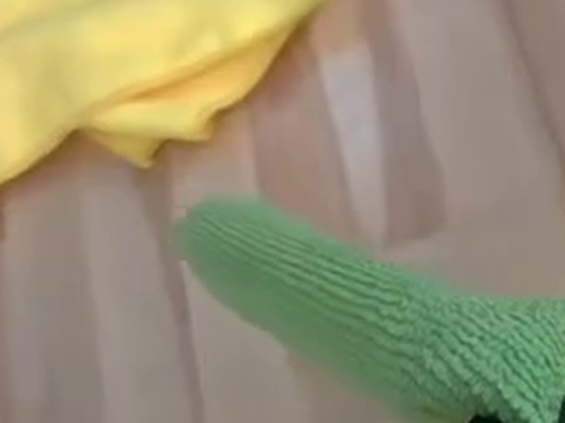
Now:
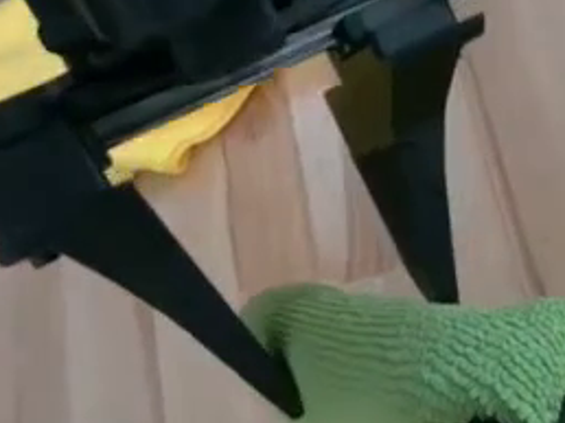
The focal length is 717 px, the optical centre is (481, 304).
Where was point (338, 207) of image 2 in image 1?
[373, 168]
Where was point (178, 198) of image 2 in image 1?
[207, 164]
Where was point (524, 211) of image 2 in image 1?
out of view
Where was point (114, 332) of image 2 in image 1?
[146, 310]
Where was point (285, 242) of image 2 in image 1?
[321, 209]
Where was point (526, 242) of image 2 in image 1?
out of view
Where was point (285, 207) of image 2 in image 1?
[320, 172]
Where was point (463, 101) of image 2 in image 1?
[504, 52]
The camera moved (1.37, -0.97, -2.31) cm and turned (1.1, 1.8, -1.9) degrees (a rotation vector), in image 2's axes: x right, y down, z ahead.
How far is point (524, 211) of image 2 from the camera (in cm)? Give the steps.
In image 1: out of view, so can't triangulate
Estimated depth ≈ 35.6 cm
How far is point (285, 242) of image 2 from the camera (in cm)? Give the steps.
In image 1: (321, 209)
Lens distortion: small
Without the rotation = (321, 209) rotated by (-1.1, -1.8, 1.9) degrees = (301, 217)
Shift in y = 217 − 242 = -25 px
Pixels from centre = 217 − 304 = -87 px
Depth = (focal length × move down − pixels from centre × move ahead) ÷ shift = (717 × (-0.97) − (-87) × (-2.31)) ÷ (-25) = (-695.49 − 200.97) ÷ (-25) = -896.46 ÷ (-25) = 35.9 cm
